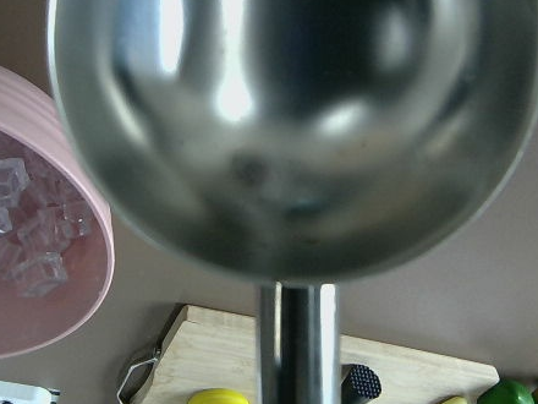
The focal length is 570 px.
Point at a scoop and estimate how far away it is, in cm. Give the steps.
Location: (297, 34)
Opposite edges: (73, 142), (522, 142)
Span in the image = 522 - 73 = 449 px
Real span ~ 11.0 cm
Depth = focal length * real span / span in the image = 570 * 11.0 / 449 = 14.0 cm
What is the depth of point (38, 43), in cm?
32.2
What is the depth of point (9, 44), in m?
0.322
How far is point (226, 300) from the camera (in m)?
0.476
